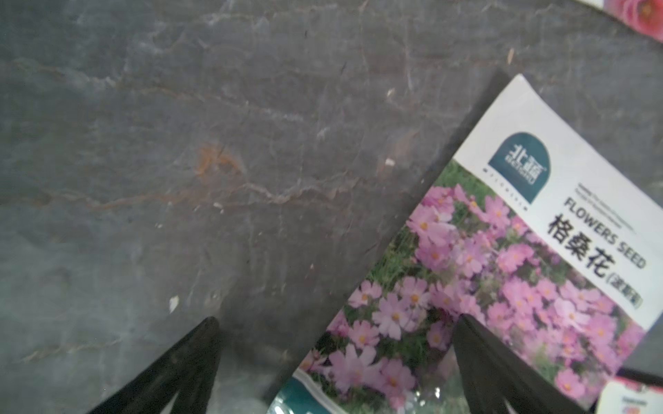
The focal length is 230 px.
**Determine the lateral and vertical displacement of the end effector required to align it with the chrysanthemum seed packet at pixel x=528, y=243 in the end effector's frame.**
It's 3 inches right and 1 inch up in the gripper's frame.

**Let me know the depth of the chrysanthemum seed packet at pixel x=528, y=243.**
Its depth is about 4 inches.

